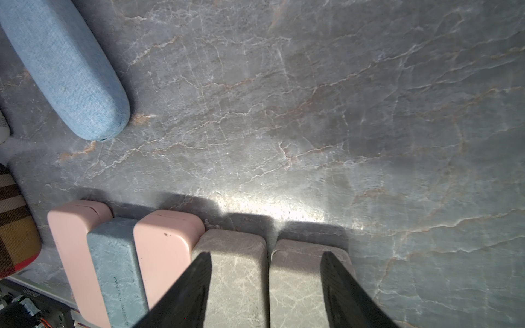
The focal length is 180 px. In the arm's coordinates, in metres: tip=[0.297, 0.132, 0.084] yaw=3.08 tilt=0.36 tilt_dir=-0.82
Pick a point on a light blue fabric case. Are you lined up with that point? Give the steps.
Light blue fabric case: pixel (55, 44)
Where the gripper would land: (285, 202)
Error right in the picture ≈ -0.183 m
Error up in the picture ≈ 0.120 m
Picture right, in the arm's axes = (cos(yaw), sin(yaw)) = (cos(3.08), sin(3.08)) = (-0.998, 0.062)
Picture up, in the arm's axes = (-sin(yaw), cos(yaw)) = (-0.062, -0.998)
Move = error right × picture right + error up × picture up = -0.183 × (-0.998, 0.062) + 0.120 × (-0.062, -0.998) = (0.175, -0.131) m
Goal = tip + move = (0.297, 0.132) + (0.175, -0.131) = (0.472, 0.001) m
Distance to move = √(0.175² + (-0.131)²) = 0.219 m
Lined up (within 0.02 m)? 0.219 ≥ 0.02, so no
